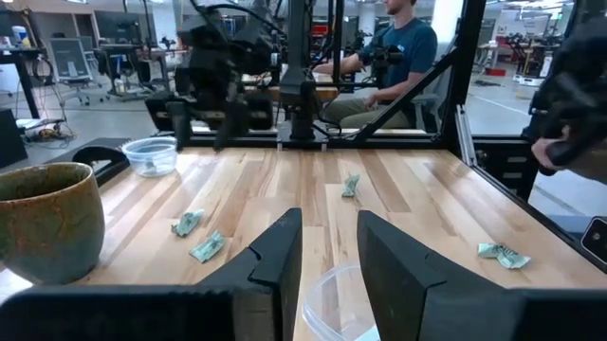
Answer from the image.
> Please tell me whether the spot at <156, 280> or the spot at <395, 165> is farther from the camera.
the spot at <395, 165>
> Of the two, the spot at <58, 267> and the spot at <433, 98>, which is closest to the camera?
the spot at <58, 267>
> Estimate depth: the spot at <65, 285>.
33.0 centimetres
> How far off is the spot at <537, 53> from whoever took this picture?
412.6 centimetres
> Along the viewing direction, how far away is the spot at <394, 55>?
148.1 centimetres
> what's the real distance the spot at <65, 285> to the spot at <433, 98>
78.2 centimetres
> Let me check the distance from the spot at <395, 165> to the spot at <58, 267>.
57.6 centimetres
